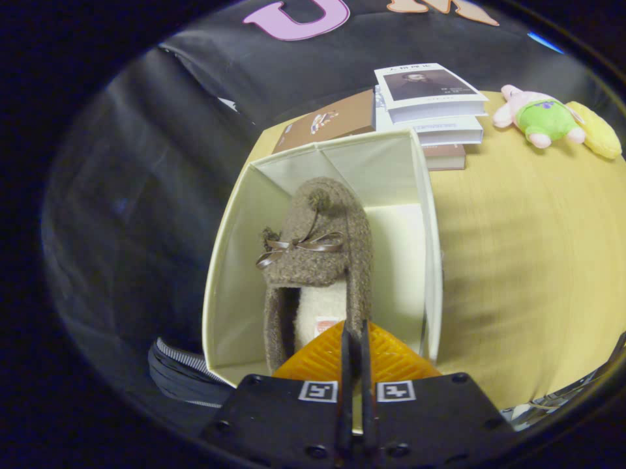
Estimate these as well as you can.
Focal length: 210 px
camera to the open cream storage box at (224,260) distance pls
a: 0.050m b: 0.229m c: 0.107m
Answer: b
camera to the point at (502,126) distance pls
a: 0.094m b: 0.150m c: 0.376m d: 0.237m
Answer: d
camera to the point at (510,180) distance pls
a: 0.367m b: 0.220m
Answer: b
